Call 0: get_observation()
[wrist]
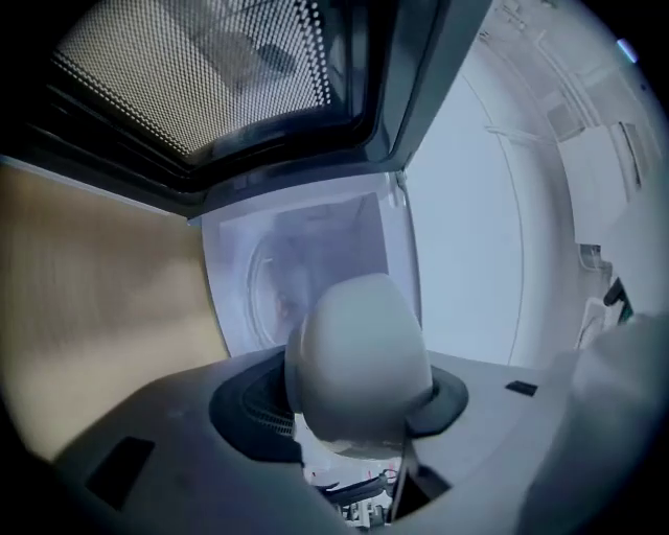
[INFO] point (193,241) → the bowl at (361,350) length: 8.4 inches
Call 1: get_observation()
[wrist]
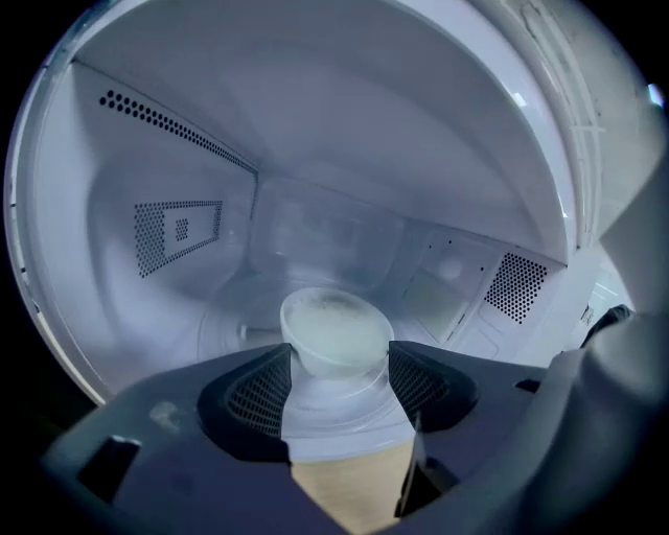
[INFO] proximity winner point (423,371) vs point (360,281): point (423,371)
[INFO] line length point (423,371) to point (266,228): 10.2 inches
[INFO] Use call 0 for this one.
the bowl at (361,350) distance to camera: 2.4 inches
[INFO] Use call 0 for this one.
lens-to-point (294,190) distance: 5.0 inches
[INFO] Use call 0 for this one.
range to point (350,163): 4.0 inches
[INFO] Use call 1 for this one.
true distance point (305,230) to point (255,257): 3.6 inches
